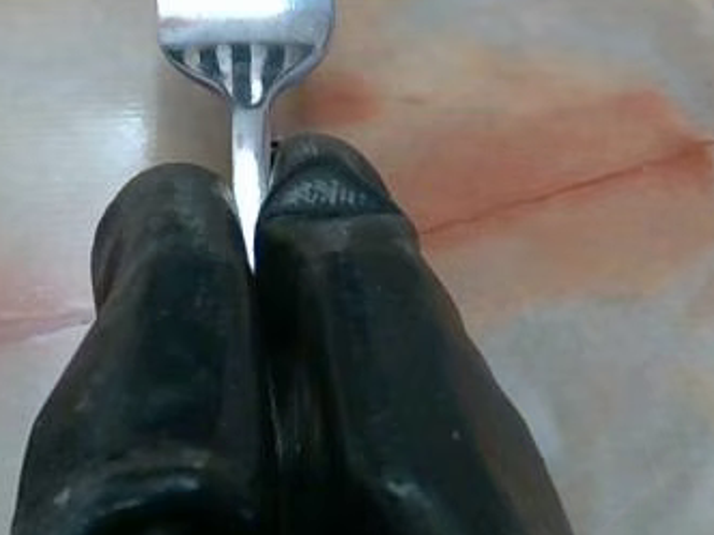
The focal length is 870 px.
Could you estimate how far the silver fork is from the camera? Use a full sentence.
=> The distance from the camera to the silver fork is 0.124 m.
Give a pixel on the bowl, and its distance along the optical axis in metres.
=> I can't spot any bowl.
